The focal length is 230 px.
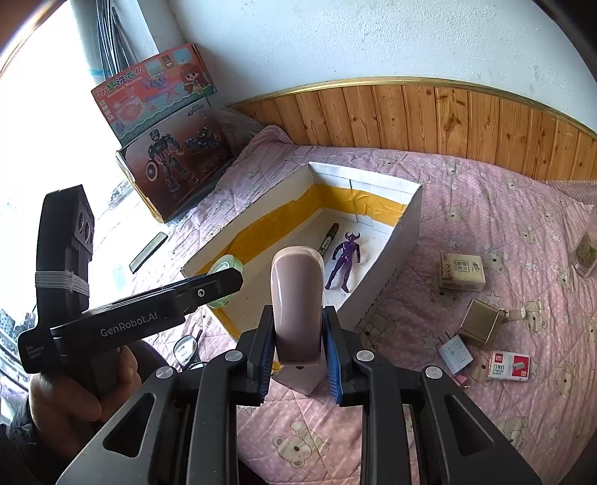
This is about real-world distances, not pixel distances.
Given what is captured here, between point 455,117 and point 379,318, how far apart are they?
0.555 m

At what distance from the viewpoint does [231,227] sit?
352mm

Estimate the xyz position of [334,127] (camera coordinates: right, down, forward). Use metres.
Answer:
(0.121, -0.418, 0.676)

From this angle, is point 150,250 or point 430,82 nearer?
point 430,82

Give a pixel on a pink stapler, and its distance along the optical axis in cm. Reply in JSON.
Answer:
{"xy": [297, 302], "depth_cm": 9.9}

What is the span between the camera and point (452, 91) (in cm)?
37.3

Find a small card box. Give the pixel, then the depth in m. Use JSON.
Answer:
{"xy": [463, 271], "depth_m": 0.276}

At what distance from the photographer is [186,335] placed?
1.197ft

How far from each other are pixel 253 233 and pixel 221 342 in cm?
19.5

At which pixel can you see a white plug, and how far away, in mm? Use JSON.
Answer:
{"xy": [453, 353], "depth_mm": 215}

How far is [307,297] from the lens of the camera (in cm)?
9.9

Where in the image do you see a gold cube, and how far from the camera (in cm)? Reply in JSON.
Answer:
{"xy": [481, 323], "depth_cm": 20.1}

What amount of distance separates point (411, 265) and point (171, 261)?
1.869ft

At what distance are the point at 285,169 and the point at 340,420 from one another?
2.227 feet

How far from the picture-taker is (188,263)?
0.317 metres

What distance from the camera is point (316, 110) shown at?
660mm

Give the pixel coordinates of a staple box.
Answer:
(509, 366)

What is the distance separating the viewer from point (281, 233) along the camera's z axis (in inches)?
17.14

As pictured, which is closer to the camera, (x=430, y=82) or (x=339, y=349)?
(x=339, y=349)

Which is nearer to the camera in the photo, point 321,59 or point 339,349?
point 339,349

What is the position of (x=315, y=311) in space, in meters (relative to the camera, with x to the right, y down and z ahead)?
(0.008, 0.026, 0.099)

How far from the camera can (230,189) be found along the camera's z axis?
72.2 centimetres
